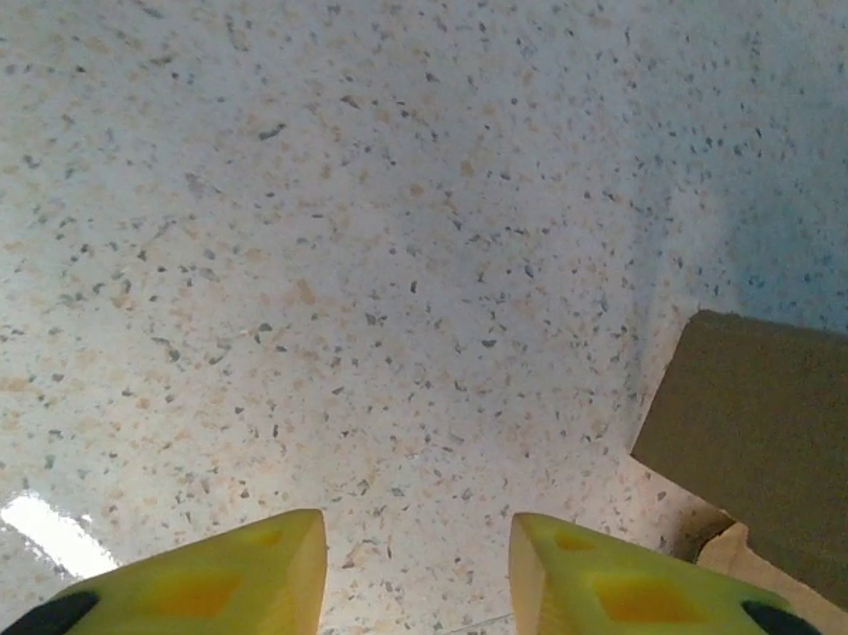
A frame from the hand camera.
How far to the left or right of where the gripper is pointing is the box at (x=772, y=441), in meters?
Right by 0.087m.
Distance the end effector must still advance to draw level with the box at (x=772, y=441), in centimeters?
About 4.2cm.
